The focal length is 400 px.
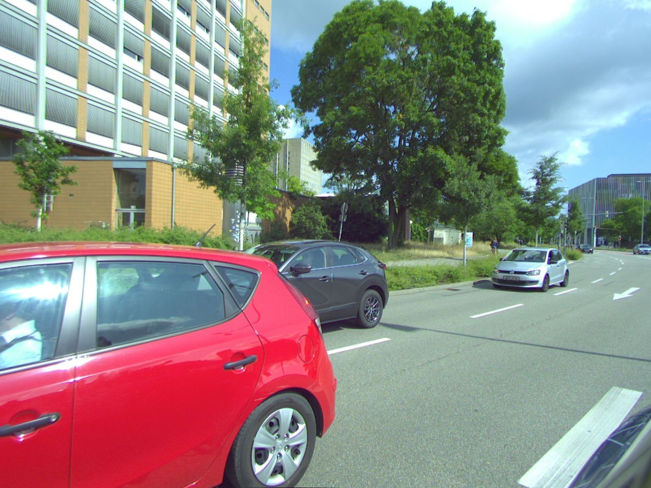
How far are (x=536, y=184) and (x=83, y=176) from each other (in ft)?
89.8

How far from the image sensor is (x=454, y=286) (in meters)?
14.6

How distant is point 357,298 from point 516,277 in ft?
29.8

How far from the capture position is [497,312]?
362 inches

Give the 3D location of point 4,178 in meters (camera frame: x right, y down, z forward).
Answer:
(-18.89, -3.72, 22.38)

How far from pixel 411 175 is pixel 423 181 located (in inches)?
183

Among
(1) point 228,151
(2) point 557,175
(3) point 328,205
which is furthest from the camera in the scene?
(3) point 328,205

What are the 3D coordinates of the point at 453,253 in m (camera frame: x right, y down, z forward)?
(9.74, 0.72, 31.81)

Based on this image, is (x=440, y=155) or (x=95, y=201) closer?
(x=95, y=201)

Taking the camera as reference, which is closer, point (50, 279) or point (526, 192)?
point (50, 279)

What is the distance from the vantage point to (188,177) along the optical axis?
8371mm

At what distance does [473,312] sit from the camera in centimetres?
911

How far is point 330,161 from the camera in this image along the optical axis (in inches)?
1238

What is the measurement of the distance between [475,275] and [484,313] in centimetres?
773

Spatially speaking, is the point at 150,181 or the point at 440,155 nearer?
the point at 150,181

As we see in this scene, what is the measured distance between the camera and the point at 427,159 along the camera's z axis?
24.9 meters

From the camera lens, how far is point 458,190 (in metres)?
17.1

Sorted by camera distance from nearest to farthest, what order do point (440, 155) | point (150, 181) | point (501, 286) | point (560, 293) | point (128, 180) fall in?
point (560, 293)
point (501, 286)
point (150, 181)
point (128, 180)
point (440, 155)

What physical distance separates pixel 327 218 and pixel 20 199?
25300 millimetres

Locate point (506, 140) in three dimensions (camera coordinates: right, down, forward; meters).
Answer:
(12.00, -6.64, 27.89)

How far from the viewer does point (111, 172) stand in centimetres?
2097

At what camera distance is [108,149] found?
104 ft

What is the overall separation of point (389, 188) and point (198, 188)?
1994cm
